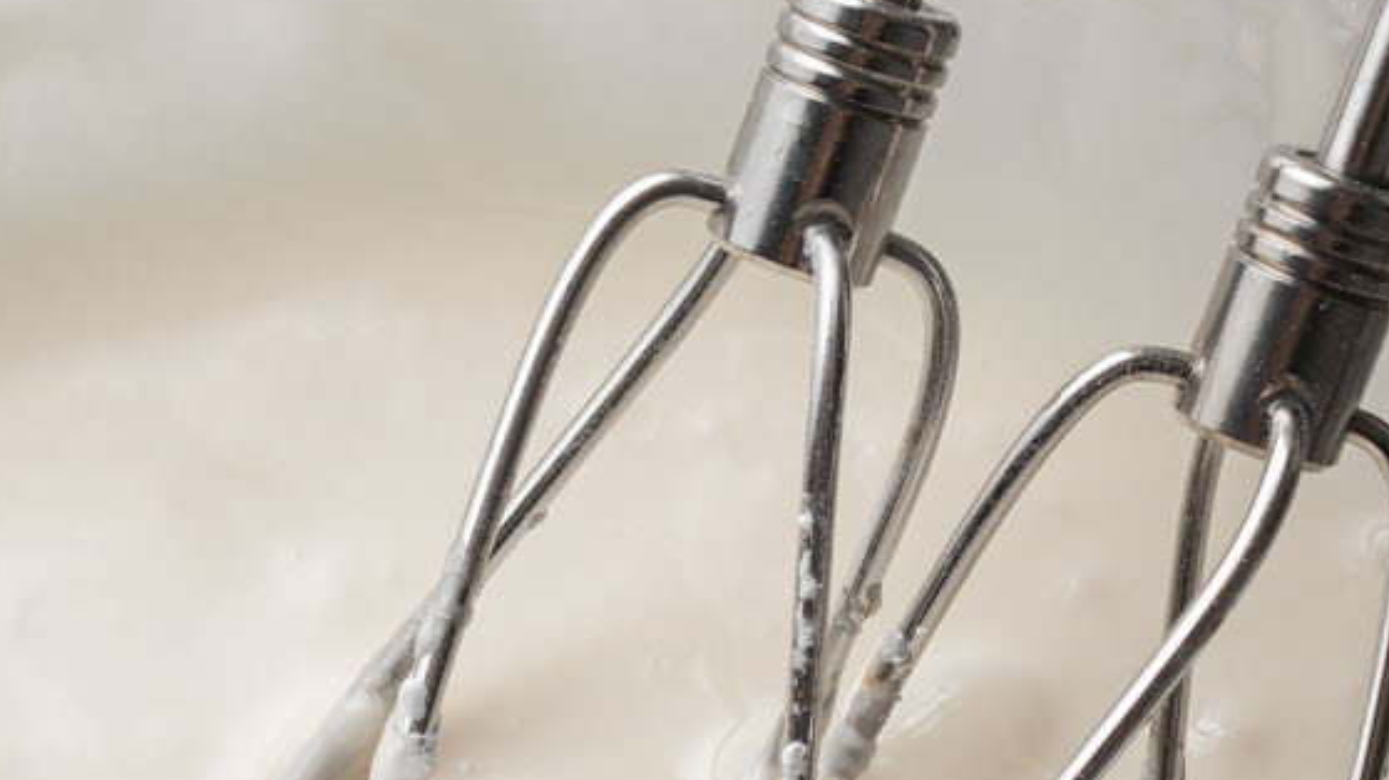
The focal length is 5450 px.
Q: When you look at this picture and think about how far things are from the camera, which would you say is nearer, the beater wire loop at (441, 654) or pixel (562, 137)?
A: The beater wire loop at (441, 654), I think.
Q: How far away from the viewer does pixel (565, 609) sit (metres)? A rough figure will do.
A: 0.42 metres.
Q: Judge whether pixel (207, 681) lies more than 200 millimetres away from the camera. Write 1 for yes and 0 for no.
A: 1
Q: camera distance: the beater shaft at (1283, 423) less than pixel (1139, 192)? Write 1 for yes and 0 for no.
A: 1
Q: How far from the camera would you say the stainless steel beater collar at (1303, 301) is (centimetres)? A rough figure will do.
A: 35 centimetres, roughly.
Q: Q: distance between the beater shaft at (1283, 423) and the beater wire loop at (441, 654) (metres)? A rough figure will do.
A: Roughly 0.06 metres in a straight line.
